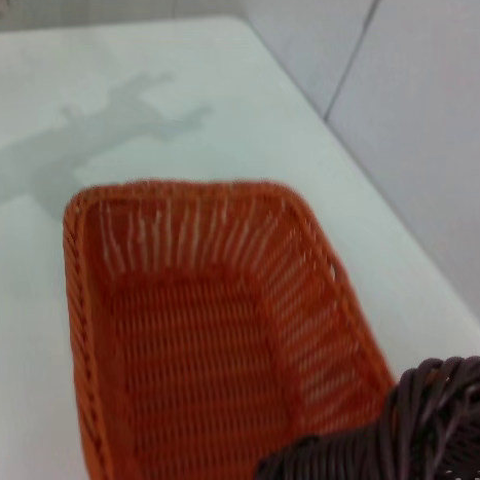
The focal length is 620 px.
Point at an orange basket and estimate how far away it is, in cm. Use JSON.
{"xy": [222, 343], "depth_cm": 50.7}
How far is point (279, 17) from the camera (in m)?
0.794
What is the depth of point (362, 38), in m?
0.660
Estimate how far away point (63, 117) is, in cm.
63.7
